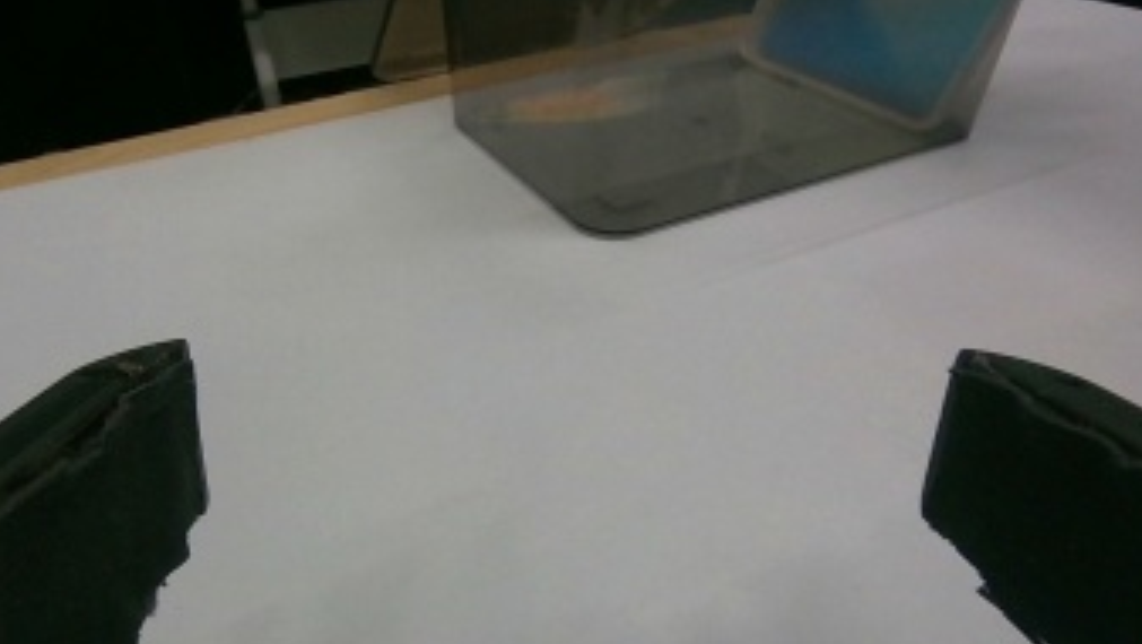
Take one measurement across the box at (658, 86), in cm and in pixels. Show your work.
Physical size ~ 24.9 cm
Endpoints: (455, 86), (984, 86)
Size in the image = 984 - 455 = 529 px
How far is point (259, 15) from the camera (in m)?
1.530
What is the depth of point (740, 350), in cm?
24.0
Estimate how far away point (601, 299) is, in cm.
26.7
